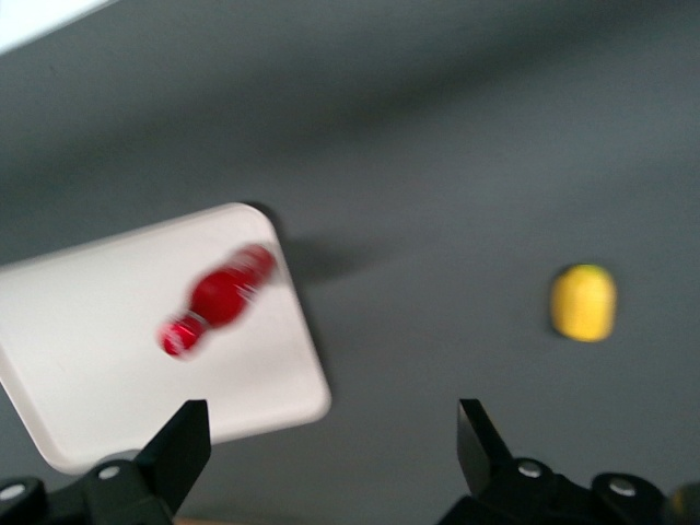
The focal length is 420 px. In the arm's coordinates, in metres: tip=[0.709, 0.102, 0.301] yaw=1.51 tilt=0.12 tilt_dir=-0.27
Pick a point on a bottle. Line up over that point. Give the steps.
Bottle: pixel (222, 294)
Spot straight below the gripper: (353, 241)
Error right in the image ≈ -0.101 m
Error up in the image ≈ -0.015 m
Image right, in the arm's axes = (cos(yaw), sin(yaw)) = (cos(1.51), sin(1.51)) = (0.061, 0.998)
Image up, in the arm's axes = (-sin(yaw), cos(yaw)) = (-0.998, 0.061)
Move = error right × image right + error up × image up = -0.101 × (0.061, 0.998) + (-0.015) × (-0.998, 0.061) = (0.009, -0.102) m
New position = tip + move = (0.709, 0.102) + (0.009, -0.102) = (0.718, 0.000) m
Distance to move = √(0.009² + (-0.102)²) = 0.102 m
Lined up before moving (within 0.02 m)? 0.102 ≥ 0.02, so no
